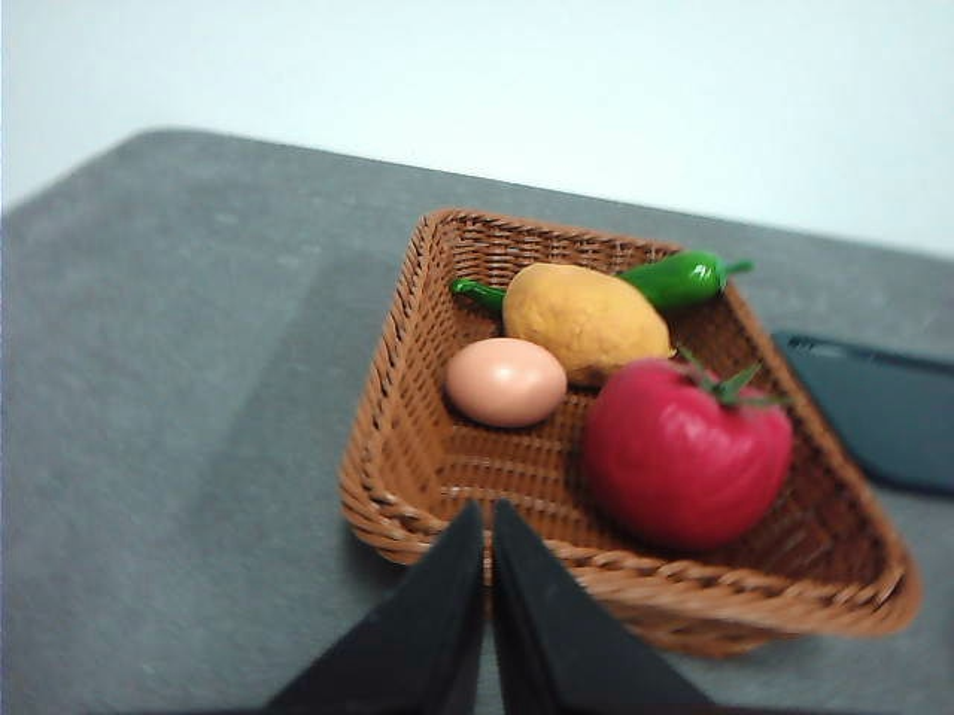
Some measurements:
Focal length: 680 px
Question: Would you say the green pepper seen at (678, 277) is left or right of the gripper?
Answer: right

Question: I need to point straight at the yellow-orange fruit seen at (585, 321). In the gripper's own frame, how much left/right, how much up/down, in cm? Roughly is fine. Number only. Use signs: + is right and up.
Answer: +5, -3

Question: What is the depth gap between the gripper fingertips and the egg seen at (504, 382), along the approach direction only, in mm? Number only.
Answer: 183

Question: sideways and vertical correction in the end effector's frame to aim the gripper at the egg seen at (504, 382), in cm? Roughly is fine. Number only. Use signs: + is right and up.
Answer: +1, -5

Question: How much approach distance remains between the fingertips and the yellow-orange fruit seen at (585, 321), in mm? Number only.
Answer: 225

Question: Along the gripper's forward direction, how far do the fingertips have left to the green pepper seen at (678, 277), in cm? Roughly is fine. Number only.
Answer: 28

